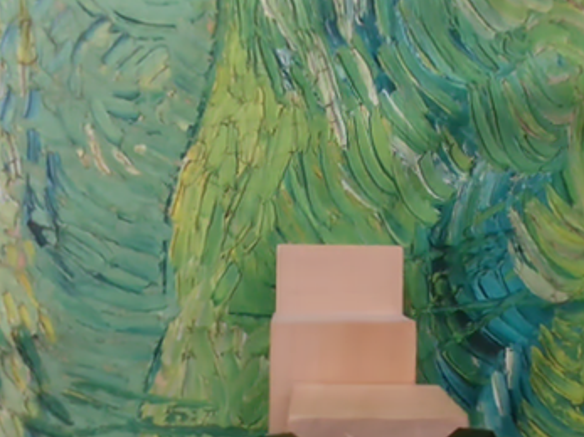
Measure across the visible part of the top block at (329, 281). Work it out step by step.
Physical size ≈ 5.9 cm
Opposite edges: (276, 281), (403, 281)
Size in the image = 403 - 276 = 127 px
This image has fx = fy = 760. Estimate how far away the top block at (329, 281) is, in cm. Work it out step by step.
Depth = focal length * physical size / size in the image = 760 * 5.9 / 127 = 35.3 cm
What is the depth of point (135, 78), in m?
0.405
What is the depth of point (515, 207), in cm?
43.0
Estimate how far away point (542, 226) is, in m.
0.432
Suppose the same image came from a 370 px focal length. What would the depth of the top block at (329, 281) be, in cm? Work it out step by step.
Depth = focal length * physical size / size in the image = 370 * 5.9 / 127 = 17.2 cm
